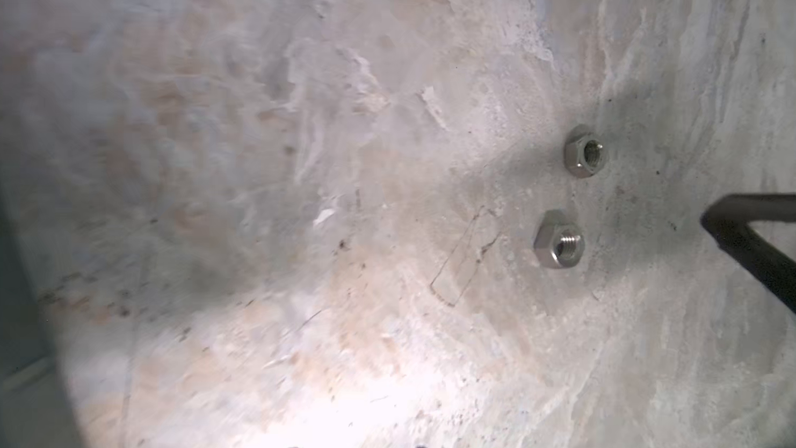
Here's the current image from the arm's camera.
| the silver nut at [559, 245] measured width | 3.0 cm. |
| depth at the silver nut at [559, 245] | 21.1 cm. |
